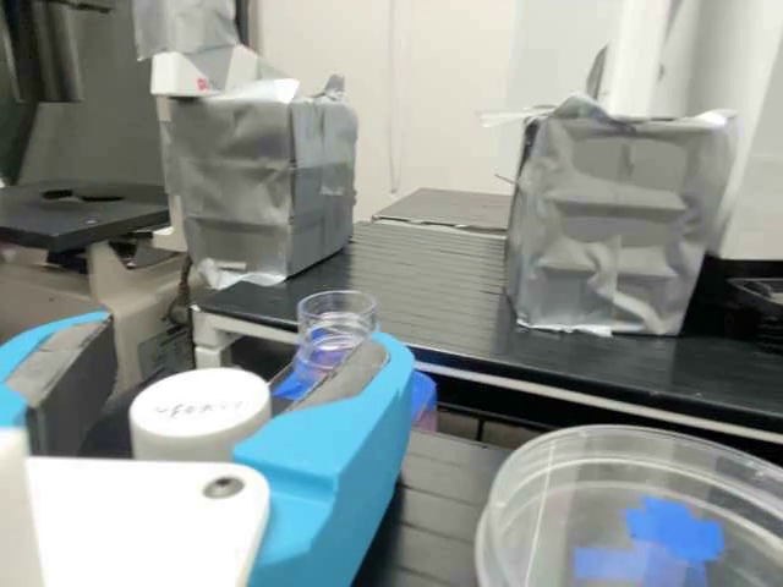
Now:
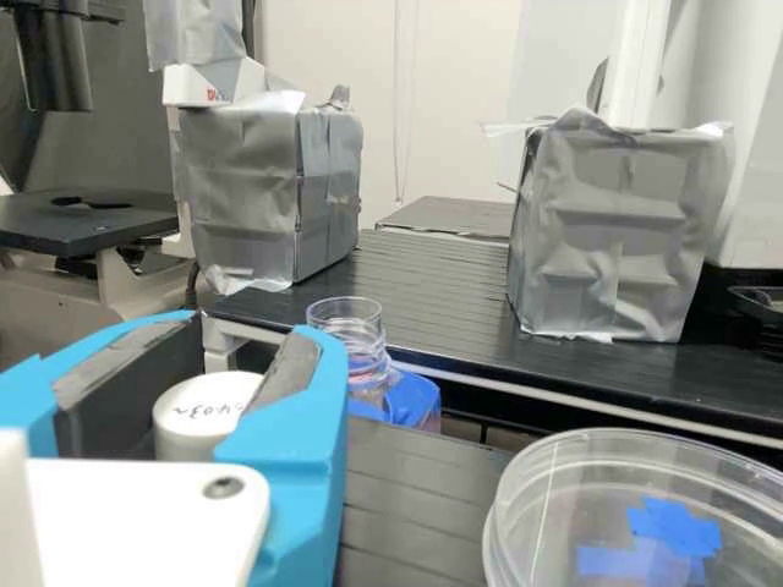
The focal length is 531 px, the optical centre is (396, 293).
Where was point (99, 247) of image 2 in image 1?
[89, 241]
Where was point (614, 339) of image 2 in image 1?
[613, 332]
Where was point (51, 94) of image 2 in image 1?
[40, 84]
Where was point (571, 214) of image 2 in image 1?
[570, 205]
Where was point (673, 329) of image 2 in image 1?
[673, 322]
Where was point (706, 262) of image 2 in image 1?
[707, 253]
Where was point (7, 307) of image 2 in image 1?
out of view
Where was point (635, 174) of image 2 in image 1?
[635, 164]
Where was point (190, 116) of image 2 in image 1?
[180, 106]
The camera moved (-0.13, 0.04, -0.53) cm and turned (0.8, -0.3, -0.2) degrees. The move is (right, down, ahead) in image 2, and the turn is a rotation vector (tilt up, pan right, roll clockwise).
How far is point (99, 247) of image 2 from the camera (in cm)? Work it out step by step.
In image 1: (89, 241)
Lens distortion: small
Corrected for the turn = (89, 241) rotated by (-0.8, 0.3, 0.2) degrees = (93, 248)
Parallax in x = 93 - 99 = -6 px, too small to triangulate
Depth by eye: about 38.7 cm
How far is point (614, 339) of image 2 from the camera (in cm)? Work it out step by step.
In image 1: (613, 332)
Lens distortion: small
Corrected for the turn = (613, 332) rotated by (-0.8, 0.3, 0.2) degrees = (616, 340)
Parallax in x = 616 - 614 = 2 px, too small to triangulate
Depth by eye: about 30.4 cm
